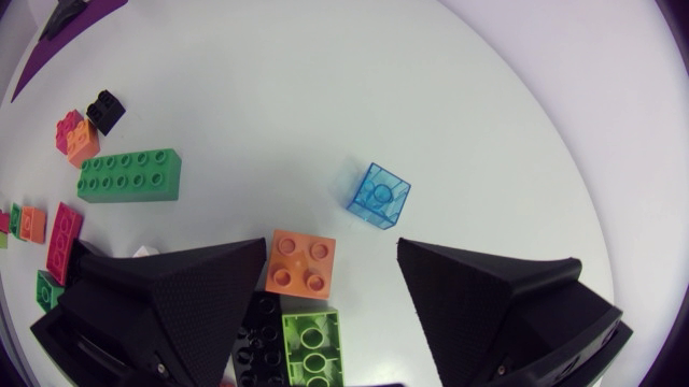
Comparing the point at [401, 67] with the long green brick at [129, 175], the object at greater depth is the point at [401, 67].
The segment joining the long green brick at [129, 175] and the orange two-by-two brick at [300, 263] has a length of 0.132 meters.
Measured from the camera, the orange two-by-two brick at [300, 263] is 0.112 meters away.
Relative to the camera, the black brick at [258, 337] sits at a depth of 0.109 meters.
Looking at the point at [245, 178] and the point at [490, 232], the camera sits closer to the point at [245, 178].
